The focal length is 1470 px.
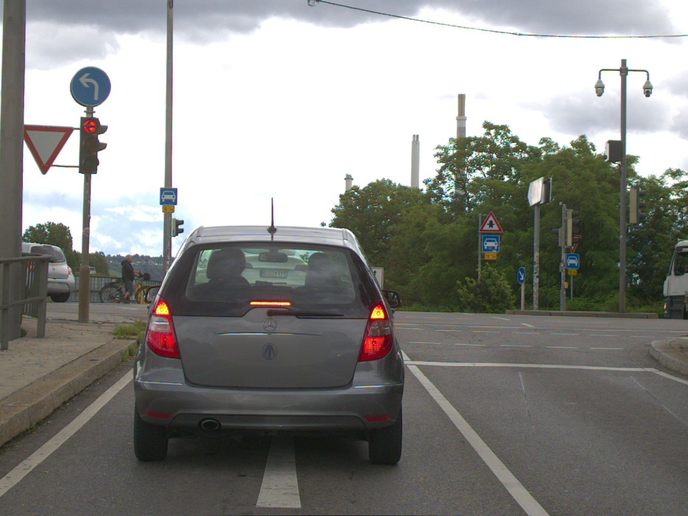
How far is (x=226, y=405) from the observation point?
8.92 metres

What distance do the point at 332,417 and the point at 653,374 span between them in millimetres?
9792

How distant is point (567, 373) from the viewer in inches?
696

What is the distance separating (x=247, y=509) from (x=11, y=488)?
1505 millimetres

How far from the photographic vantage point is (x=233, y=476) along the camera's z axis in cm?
926

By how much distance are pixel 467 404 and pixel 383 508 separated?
5.56m

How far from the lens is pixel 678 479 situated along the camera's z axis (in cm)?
951

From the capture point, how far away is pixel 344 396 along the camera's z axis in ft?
29.7

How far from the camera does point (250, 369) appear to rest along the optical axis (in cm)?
909

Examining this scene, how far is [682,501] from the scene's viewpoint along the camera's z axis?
8.81 meters

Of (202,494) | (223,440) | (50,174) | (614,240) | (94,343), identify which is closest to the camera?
(202,494)

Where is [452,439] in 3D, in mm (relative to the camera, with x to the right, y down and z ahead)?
(820, 1361, 11132)

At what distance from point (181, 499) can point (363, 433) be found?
49.0 inches

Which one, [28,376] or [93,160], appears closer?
[28,376]

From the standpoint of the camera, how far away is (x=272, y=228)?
31.8 ft

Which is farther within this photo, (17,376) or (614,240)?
(614,240)

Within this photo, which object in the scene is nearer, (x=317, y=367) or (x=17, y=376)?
(x=317, y=367)

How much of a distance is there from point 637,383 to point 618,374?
150 centimetres

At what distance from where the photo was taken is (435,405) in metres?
13.5

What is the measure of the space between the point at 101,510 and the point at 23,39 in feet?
37.9

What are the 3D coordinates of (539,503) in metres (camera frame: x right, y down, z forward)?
(1.13, 1.41, 8.51)

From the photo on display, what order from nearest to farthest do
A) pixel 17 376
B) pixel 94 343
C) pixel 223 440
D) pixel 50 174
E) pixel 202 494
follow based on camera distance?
pixel 202 494 < pixel 223 440 < pixel 17 376 < pixel 94 343 < pixel 50 174

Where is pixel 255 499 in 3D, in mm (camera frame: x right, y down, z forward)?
(-513, 1398, 8566)
